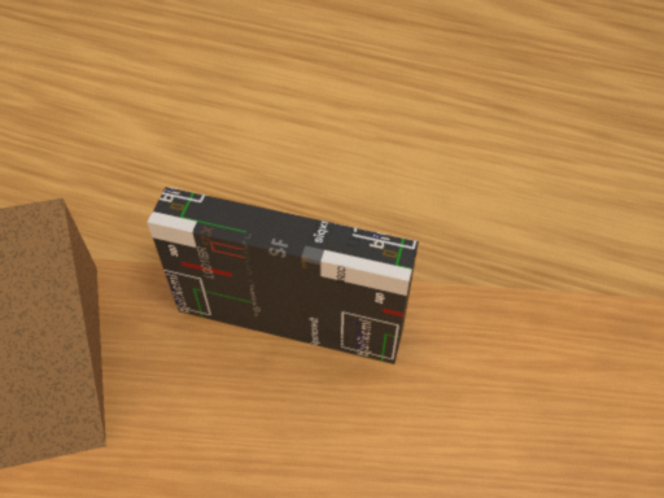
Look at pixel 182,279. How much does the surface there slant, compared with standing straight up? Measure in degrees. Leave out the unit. 0
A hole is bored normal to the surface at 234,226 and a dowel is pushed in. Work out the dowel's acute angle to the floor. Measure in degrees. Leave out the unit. 90
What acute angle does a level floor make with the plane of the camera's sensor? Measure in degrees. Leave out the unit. 35
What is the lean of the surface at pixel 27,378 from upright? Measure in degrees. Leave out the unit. 59
